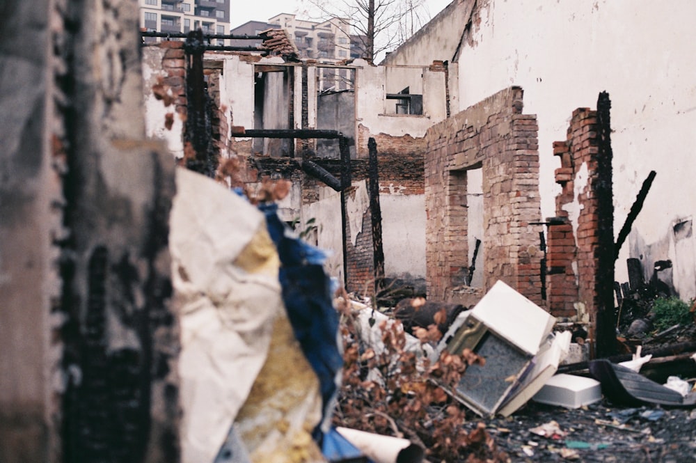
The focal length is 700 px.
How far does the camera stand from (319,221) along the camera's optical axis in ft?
50.2

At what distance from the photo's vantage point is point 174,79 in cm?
585

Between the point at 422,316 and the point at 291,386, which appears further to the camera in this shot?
the point at 422,316

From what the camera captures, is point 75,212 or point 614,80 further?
point 614,80

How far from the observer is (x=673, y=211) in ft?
32.1

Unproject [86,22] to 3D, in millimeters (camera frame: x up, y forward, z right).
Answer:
(531, 1773, -665)

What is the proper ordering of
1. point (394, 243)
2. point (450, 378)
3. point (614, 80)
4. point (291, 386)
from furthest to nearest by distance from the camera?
point (394, 243) > point (614, 80) > point (450, 378) > point (291, 386)

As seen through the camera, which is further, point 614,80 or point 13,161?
point 614,80

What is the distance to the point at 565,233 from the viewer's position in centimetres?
764

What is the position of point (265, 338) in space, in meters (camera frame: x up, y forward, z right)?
(-0.33, 2.13, -0.25)

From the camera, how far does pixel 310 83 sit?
19625mm

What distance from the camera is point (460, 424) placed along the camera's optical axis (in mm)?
3828

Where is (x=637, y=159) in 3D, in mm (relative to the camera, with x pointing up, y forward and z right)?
(1105, 10648, 4416)

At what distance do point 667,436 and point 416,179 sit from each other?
14509 mm

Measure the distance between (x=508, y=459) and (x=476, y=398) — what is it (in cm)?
120

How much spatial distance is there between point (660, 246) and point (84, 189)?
9.71 metres

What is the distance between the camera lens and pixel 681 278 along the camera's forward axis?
9555 mm

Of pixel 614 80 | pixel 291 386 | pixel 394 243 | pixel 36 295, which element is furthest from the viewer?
pixel 394 243

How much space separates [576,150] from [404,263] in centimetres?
1066

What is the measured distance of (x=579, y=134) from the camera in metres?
7.35

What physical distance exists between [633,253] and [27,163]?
10238 millimetres

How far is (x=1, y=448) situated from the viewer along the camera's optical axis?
1667 mm

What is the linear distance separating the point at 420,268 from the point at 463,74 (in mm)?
5465
